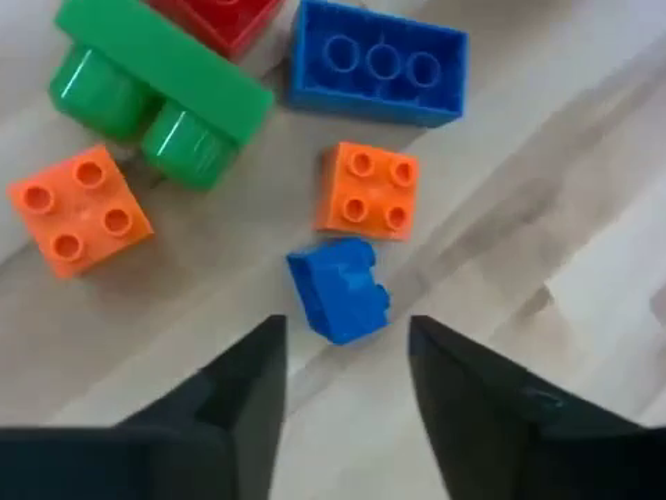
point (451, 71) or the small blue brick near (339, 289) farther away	point (451, 71)
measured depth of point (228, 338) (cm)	16.7
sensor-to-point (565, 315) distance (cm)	21.6
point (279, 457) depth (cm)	17.3
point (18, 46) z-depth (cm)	14.5
